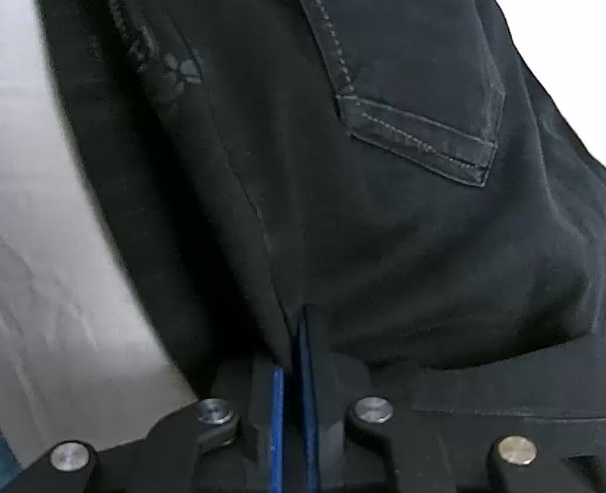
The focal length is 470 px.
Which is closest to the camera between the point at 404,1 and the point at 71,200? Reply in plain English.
The point at 71,200 is closest.
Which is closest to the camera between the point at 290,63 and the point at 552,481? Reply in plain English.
The point at 552,481 is closest.
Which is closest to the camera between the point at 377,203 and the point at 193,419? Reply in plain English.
The point at 193,419 is closest.
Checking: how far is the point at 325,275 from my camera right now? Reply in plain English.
I'd estimate 14.5 centimetres.
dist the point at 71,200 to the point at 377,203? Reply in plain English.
~9.7 centimetres
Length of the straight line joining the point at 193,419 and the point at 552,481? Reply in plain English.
It's about 6.5 centimetres.
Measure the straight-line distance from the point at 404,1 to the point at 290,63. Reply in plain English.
7.2 centimetres or so.
